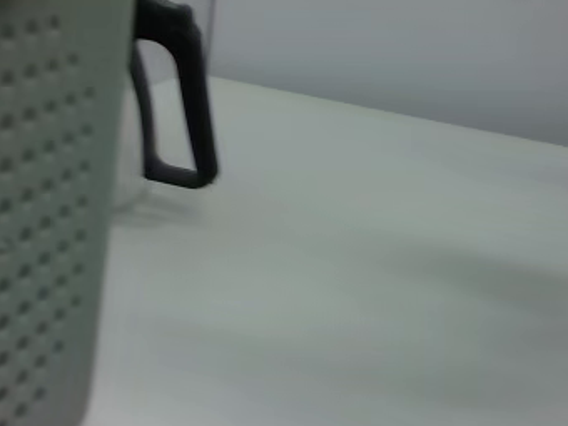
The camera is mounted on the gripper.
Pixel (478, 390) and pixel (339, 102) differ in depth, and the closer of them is pixel (478, 390).
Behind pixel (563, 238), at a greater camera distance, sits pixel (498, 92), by 27 cm.
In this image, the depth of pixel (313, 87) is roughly 91 cm.
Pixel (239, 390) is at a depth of 38 cm.
